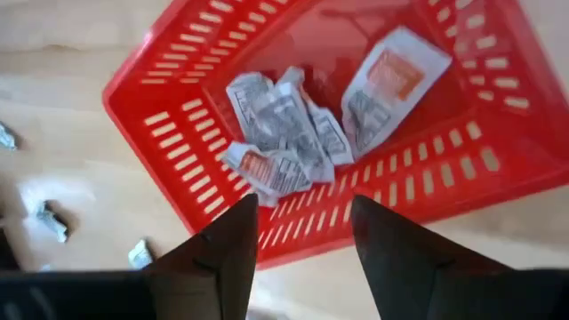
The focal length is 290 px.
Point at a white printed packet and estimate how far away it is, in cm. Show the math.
Location: (405, 63)
Edges: (346, 133), (424, 40)
Size in the image = √((424 - 346)² + (133 - 40)²) = 121 px
Physical size ≈ 5.6 cm
Distance = focal length · physical size / size in the image = 290 · 5.6 / 121 = 13.4 cm
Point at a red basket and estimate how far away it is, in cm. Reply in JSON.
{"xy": [475, 152], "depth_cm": 11.2}
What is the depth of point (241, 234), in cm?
7.1
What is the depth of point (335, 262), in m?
0.196
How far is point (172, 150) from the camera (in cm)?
16.8
